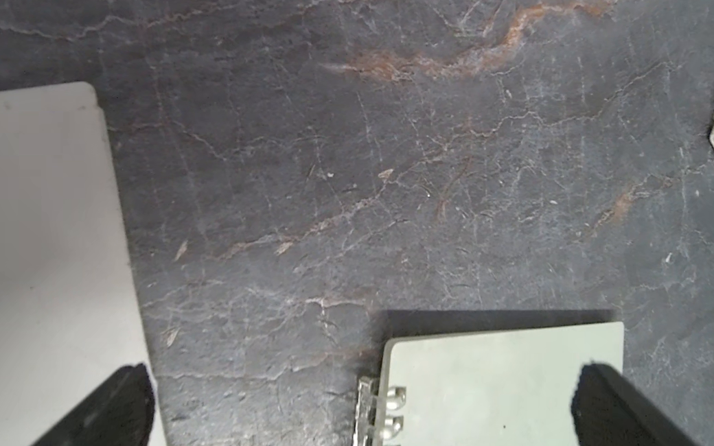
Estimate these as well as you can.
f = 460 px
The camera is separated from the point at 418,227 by 19 cm.
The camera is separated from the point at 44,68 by 12 cm.
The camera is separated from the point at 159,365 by 15 cm.
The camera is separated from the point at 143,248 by 14 cm.
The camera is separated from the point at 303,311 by 17 cm.
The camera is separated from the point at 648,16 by 25 cm.
